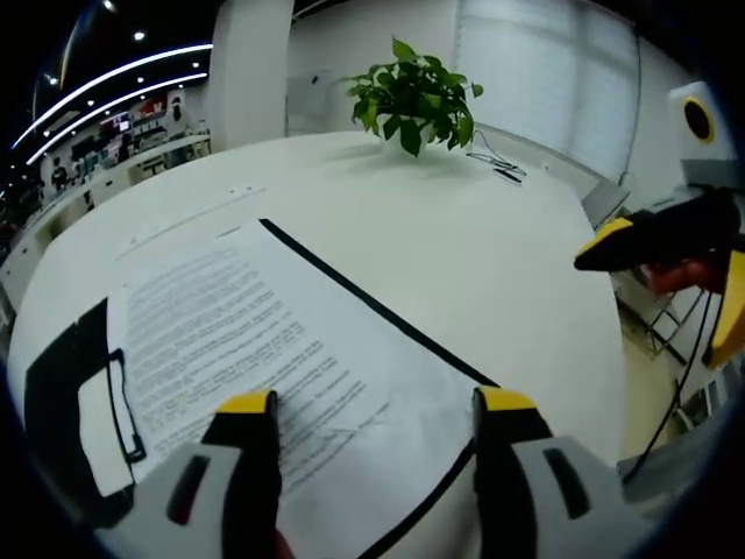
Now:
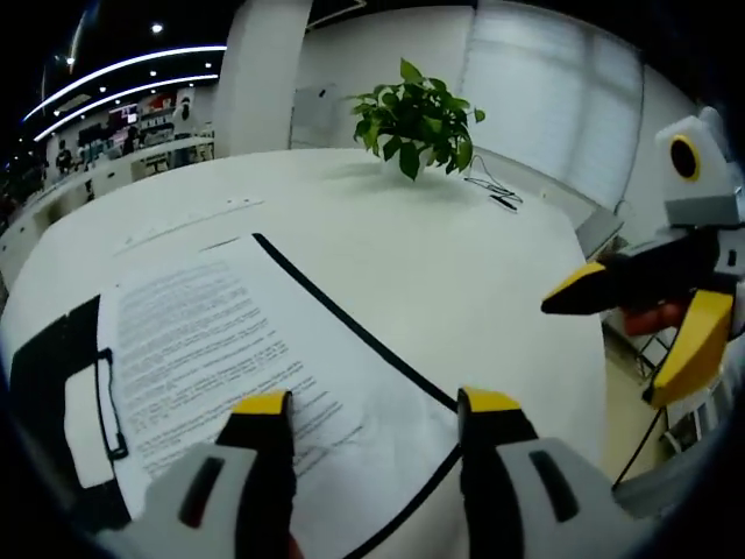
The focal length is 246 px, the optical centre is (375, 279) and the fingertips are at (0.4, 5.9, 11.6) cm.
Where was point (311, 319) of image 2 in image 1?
[326, 298]
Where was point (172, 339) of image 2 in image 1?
[185, 332]
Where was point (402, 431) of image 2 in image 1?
[429, 407]
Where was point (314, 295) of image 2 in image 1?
[328, 273]
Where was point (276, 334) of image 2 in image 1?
[291, 316]
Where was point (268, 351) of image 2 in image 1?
[285, 333]
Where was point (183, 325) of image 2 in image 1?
[195, 316]
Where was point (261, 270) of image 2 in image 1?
[271, 253]
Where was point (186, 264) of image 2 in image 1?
[193, 256]
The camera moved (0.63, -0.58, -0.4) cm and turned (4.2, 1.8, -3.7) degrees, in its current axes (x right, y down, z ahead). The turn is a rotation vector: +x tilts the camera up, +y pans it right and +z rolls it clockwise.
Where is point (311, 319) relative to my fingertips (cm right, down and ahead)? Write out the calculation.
Match in image 1: (326, 298)
Lens distortion: small
Corrected for the turn = (326, 298) rotated by (-4.2, -1.8, 3.7) degrees = (316, 313)
Parallax in y = 313 - 319 = -6 px, too small to triangulate
Estimated depth ~ 18.5 cm
Right of the camera ~ -5.0 cm
Down from the camera ~ 3.1 cm
From the fingertips = (right, down, depth) - fingertips = (-5.0, 3.1, 18.5) - (0.4, 5.9, 11.6) = (-5.4, -2.8, 6.9) cm
If I closed now, would that point be between the fingertips? no
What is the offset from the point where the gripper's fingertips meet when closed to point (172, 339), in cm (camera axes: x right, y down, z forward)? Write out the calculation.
Match in image 1: (185, 332)
Lens distortion: too large to triangulate
Estimated depth ~ 13.6 cm
Right of the camera ~ -15.5 cm
Down from the camera ~ 4.6 cm
From the fingertips = (right, down, depth) - fingertips = (-15.5, 4.6, 13.6) - (0.4, 5.9, 11.6) = (-15.9, -1.3, 2.0) cm
If I closed now, would that point be between the fingertips? no
